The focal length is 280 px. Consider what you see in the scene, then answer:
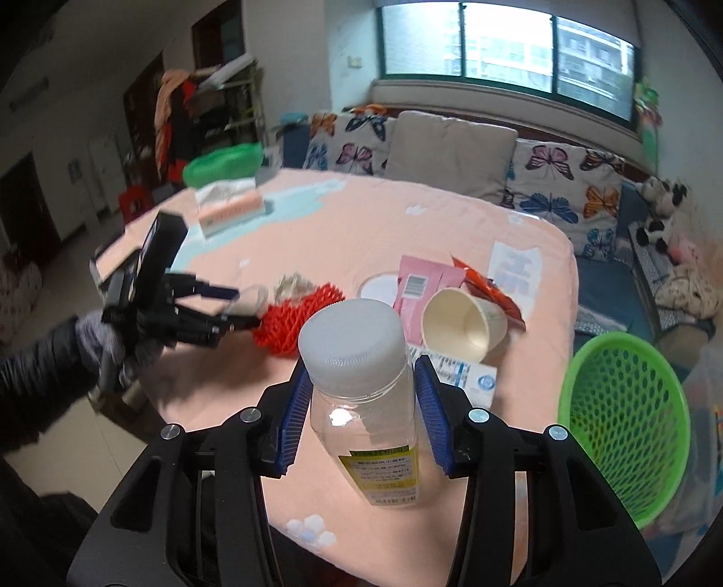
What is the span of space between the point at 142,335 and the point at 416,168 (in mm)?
1236

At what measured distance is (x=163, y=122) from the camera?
116.8 centimetres

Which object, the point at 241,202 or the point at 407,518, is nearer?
the point at 407,518

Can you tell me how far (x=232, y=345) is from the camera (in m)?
0.311

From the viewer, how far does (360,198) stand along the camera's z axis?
0.611 m

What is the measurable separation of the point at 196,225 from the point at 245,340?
447 millimetres

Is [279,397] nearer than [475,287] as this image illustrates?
Yes

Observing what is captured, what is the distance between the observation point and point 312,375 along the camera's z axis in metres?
0.099

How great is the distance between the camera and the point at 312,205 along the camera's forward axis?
59.9cm

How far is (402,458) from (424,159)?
126.1 centimetres

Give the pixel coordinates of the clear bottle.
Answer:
(361,398)

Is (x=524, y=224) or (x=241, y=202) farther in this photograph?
(x=241, y=202)

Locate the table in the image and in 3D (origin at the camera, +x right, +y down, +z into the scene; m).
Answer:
[343, 226], at (-0.037, -0.122, 0.517)

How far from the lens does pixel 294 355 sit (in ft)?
0.980

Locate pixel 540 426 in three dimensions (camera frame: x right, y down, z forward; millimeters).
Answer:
(173, 132, 209)

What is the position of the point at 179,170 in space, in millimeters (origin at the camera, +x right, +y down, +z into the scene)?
(-1170, -767, 1371)

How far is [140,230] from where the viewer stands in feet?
2.082

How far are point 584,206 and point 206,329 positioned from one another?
128.3cm

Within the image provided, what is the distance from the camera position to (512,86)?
1.354m
